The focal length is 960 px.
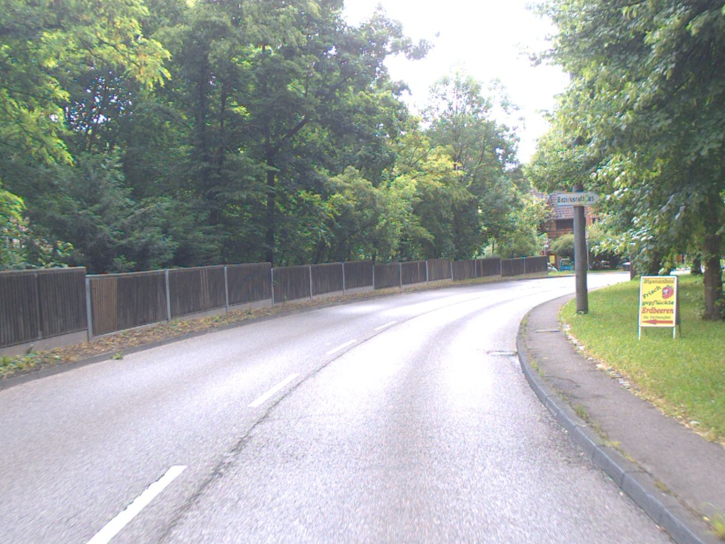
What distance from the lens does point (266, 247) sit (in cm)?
2917

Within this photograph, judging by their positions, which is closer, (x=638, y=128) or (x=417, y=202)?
(x=638, y=128)

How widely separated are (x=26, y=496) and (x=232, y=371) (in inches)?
293

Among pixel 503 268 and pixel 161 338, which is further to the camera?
pixel 503 268

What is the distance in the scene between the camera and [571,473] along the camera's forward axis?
24.0ft

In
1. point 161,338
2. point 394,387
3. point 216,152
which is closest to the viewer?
point 394,387

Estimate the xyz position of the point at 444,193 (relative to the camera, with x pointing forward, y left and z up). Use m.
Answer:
(49.34, -4.22, 3.84)

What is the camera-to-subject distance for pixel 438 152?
49.6 metres

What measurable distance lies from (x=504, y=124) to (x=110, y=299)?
41.0 meters

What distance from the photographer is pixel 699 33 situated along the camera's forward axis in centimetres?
928

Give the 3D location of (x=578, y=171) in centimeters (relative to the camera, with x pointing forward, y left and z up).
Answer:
(2199, -496, 221)

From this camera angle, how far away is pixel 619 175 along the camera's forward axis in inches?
478

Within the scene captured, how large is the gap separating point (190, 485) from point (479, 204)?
56.4 meters

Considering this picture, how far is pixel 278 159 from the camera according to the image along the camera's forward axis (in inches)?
1210

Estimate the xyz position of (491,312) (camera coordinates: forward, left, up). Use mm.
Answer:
(29938, -4031, -1218)

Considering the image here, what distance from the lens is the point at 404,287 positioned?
4328cm

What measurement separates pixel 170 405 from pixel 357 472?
3782mm

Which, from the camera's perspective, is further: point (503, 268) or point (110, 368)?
point (503, 268)

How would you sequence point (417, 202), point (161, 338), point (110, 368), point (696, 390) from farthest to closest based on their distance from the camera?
1. point (417, 202)
2. point (161, 338)
3. point (110, 368)
4. point (696, 390)

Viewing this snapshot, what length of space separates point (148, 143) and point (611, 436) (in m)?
25.6

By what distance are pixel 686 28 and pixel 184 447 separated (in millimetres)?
6350

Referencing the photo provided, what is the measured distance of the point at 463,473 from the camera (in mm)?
7278

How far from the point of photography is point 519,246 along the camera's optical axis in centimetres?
6843
